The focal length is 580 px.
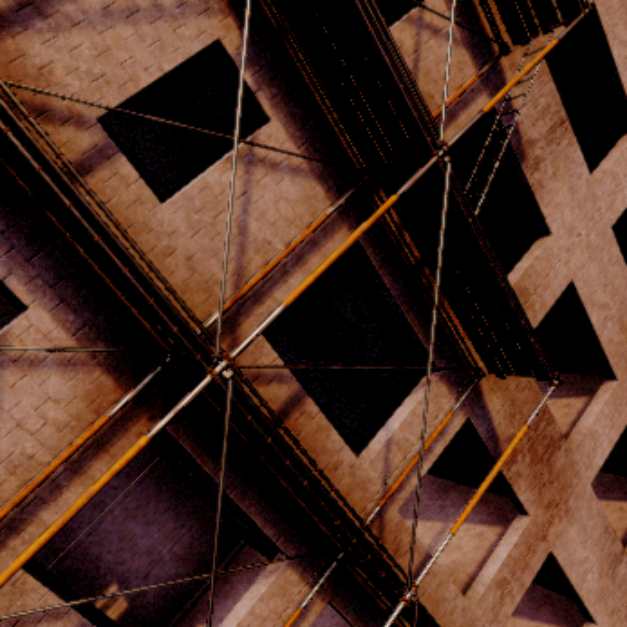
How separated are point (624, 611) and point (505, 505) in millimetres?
4485

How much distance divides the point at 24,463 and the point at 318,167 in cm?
547

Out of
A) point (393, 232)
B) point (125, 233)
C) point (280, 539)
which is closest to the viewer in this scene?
point (125, 233)

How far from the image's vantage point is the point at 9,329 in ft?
20.8

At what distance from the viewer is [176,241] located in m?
7.39

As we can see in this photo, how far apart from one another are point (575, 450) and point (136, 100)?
452 inches

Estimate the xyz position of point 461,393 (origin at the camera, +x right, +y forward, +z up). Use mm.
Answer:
(2653, 10165, -1454)

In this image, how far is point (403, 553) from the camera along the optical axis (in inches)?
369

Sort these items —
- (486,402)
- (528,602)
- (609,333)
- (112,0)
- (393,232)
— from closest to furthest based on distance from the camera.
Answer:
1. (112,0)
2. (393,232)
3. (486,402)
4. (609,333)
5. (528,602)

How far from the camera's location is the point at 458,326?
33.2 feet

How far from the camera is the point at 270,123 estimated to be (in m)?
8.16

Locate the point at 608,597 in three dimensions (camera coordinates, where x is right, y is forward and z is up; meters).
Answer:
(6.89, 12.80, -6.65)

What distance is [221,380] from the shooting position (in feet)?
18.9

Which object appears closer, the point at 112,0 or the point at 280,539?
the point at 112,0

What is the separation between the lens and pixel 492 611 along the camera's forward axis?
10.6 metres

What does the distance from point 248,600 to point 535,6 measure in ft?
33.6

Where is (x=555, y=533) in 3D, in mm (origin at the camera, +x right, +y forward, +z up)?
(5112, 11692, -4671)

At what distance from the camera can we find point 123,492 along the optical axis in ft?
48.3

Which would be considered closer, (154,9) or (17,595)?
(17,595)

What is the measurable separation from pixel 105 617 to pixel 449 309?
38.1 feet

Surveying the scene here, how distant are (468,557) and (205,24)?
10.7m

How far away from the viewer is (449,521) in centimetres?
1288
